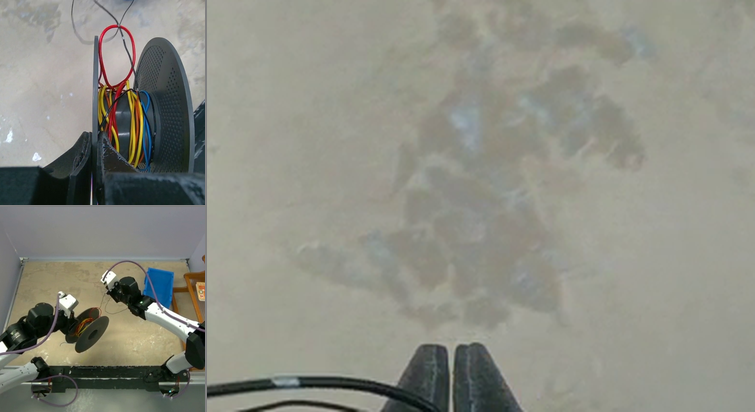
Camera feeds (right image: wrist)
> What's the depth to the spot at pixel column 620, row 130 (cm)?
40.3 cm
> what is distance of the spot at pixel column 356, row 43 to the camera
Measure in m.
0.368 m
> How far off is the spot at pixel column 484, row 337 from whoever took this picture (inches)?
13.9 in
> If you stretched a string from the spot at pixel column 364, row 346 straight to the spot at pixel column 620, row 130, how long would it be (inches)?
6.4 in
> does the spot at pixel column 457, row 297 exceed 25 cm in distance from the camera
yes
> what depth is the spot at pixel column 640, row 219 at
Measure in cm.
39.4 cm
